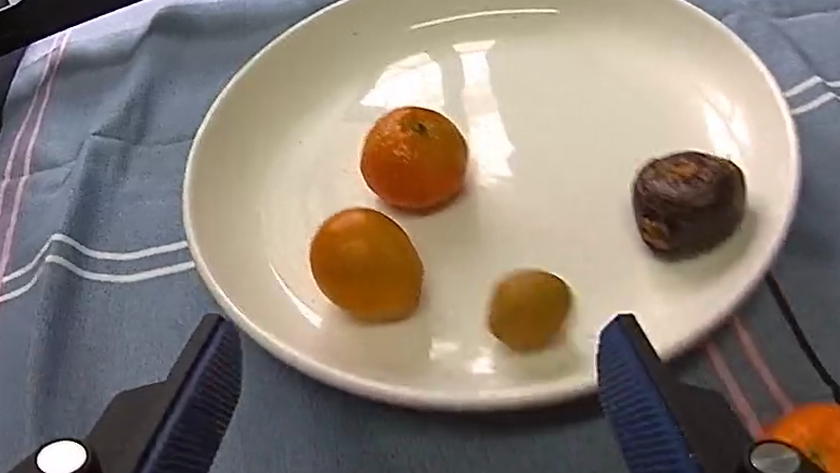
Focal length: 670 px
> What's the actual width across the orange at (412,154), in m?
approximately 0.042 m
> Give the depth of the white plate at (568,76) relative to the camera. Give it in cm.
approximately 32.3 cm
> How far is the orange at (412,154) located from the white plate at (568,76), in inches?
approximately 4.3 in
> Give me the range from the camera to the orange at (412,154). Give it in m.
approximately 0.257 m
